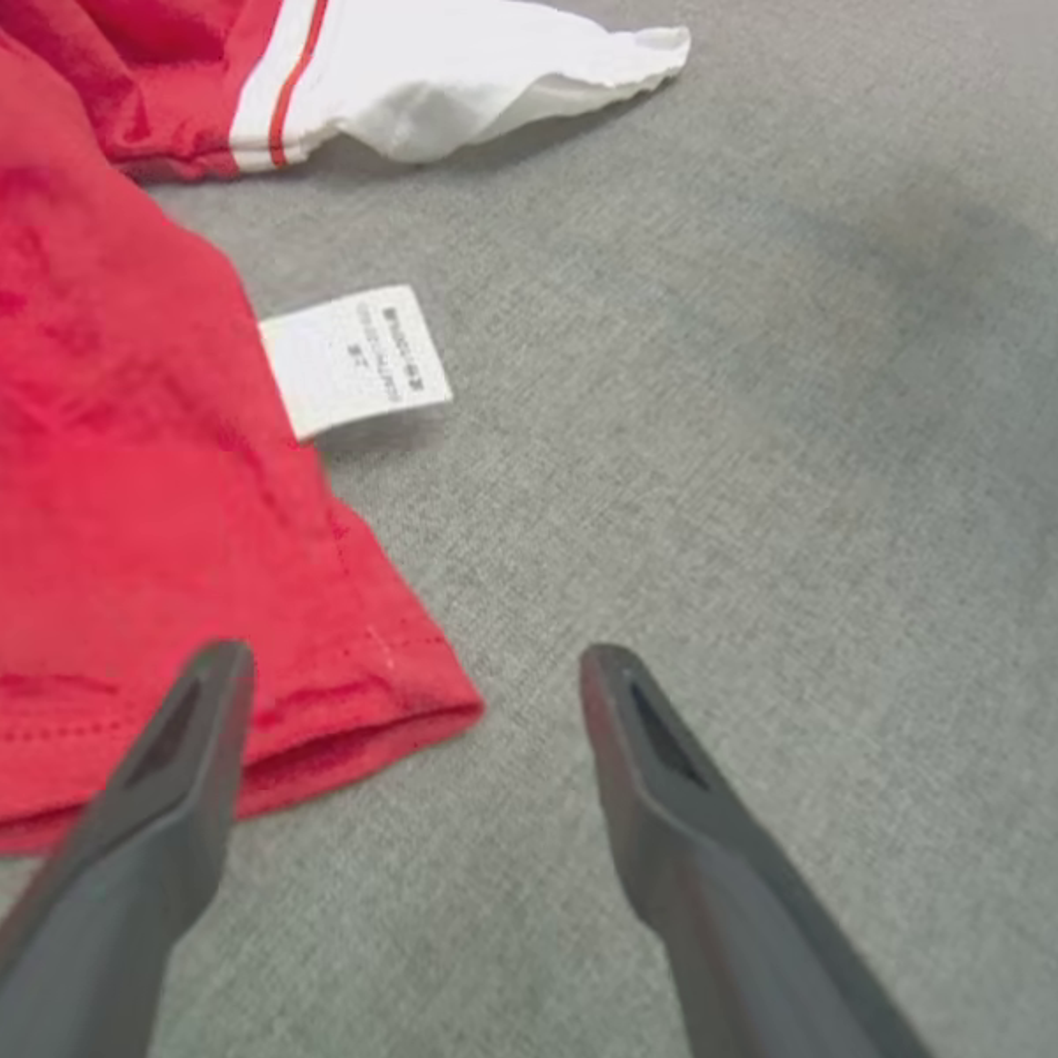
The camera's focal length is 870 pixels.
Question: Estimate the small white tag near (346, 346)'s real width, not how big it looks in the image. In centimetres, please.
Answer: 3 centimetres

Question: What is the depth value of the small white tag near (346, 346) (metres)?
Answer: 0.16 metres

